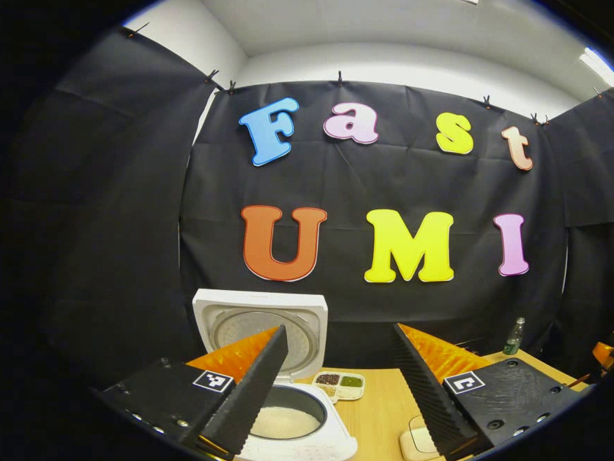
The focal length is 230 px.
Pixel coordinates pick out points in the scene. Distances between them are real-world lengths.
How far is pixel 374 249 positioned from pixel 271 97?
876 mm

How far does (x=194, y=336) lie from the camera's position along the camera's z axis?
754mm

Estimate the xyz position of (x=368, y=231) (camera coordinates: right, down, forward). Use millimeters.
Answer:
(213, 4, 755)

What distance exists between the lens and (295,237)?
0.784 m

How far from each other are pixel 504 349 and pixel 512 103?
1470 mm

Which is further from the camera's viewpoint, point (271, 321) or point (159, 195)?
point (159, 195)

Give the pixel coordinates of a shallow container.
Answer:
[418, 441]

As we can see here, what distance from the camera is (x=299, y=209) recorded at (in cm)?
79.4

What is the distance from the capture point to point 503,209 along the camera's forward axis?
647 millimetres

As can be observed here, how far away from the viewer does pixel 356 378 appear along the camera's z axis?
1.817 feet

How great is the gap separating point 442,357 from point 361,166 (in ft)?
2.589

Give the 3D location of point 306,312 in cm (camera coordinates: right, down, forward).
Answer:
(-0.5, 14.7, 33.5)

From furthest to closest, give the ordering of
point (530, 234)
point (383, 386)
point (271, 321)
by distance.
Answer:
point (530, 234) → point (383, 386) → point (271, 321)

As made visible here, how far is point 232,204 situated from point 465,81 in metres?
1.397

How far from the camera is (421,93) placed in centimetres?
74.0

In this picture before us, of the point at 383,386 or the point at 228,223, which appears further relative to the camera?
the point at 228,223

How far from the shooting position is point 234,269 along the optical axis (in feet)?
2.564

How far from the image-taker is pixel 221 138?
0.851m

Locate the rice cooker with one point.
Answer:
(293, 430)
